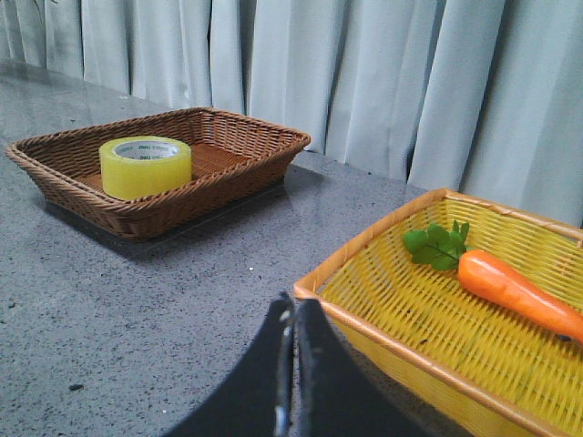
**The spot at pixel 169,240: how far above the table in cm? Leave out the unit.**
0.0

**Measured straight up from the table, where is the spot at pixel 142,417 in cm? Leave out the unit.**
0.0

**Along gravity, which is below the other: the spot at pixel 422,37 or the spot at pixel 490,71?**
spot at pixel 490,71

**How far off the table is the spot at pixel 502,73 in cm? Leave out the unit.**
18.1

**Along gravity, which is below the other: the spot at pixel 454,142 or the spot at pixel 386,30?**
spot at pixel 454,142

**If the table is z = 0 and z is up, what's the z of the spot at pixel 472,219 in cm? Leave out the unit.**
4.8

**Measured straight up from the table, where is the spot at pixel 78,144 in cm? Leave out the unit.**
4.9

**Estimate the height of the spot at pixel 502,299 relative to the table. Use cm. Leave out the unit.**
2.7

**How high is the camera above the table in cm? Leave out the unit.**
26.4

